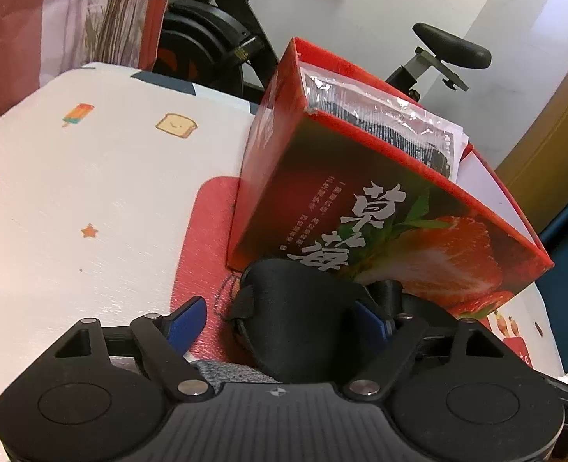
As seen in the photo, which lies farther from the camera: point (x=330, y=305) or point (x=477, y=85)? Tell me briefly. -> That's point (x=477, y=85).
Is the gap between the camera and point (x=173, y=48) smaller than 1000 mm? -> Yep
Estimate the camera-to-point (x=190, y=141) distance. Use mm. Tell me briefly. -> Estimated at 280 mm.
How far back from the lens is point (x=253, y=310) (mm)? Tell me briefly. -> Roughly 135 mm from the viewpoint.
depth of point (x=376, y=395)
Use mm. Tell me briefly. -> Depth: 53 mm.
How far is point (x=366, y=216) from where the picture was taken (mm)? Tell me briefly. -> Its depth is about 162 mm.
